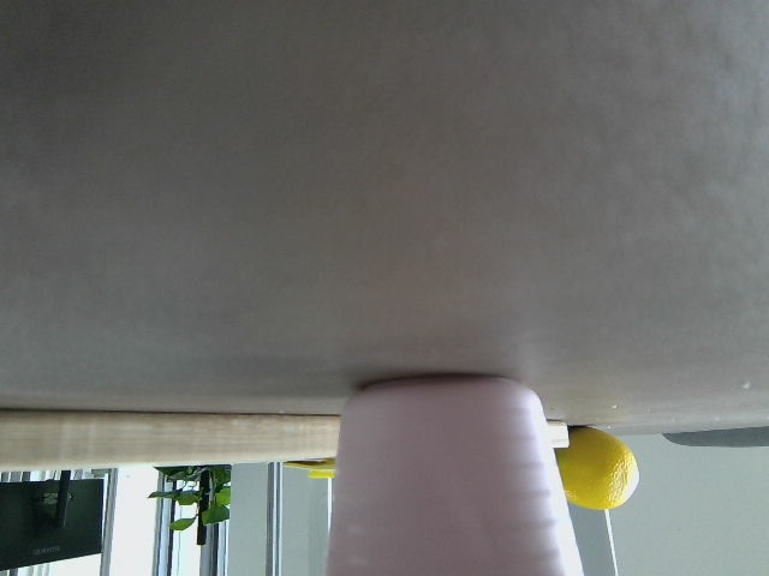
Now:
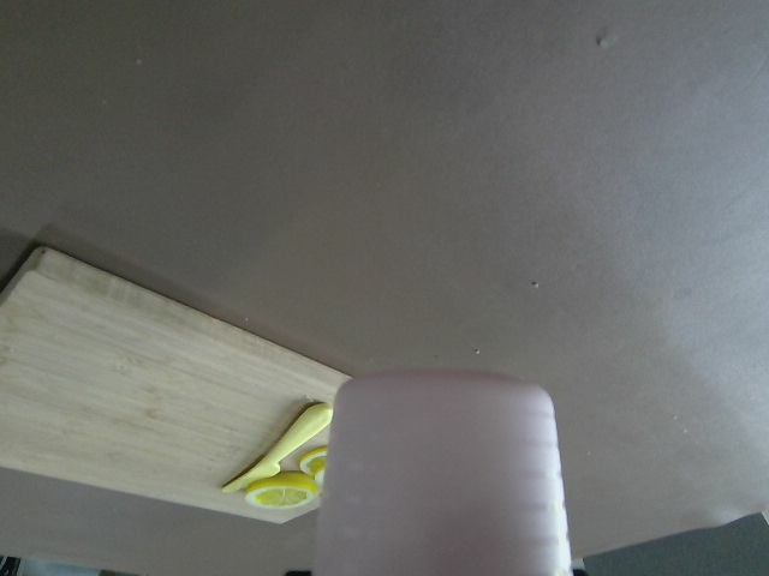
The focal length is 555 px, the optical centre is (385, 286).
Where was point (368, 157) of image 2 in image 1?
[489, 349]
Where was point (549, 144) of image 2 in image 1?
out of view
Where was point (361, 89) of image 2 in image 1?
[492, 304]
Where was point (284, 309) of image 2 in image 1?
[334, 407]
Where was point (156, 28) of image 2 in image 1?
out of view
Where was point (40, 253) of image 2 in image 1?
out of view
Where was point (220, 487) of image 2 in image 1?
hidden
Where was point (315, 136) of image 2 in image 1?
[371, 342]
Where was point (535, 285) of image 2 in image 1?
[742, 381]
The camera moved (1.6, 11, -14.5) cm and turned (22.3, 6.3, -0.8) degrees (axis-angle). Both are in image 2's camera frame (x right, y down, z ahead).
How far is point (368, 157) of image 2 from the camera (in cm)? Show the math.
Match in image 1: (489, 349)
Lens distortion: small
With the camera's turn undone = (489, 349) rotated by (-22.3, -6.3, 0.8) degrees = (433, 589)
Disparity in y = 589 − 157 = 432 px
Pixels from centre = 589 − 286 = 303 px
Depth = (focal length × move down − pixels from centre × move ahead) / disparity = (555 × 11 − 303 × (-14.5)) / 432 = (6105 − (-4393.5)) / 432 = 10498.5 / 432 = 24.3 cm
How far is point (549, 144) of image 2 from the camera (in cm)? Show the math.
Match in image 1: out of view, so can't triangulate
Depth ≈ 24.7 cm
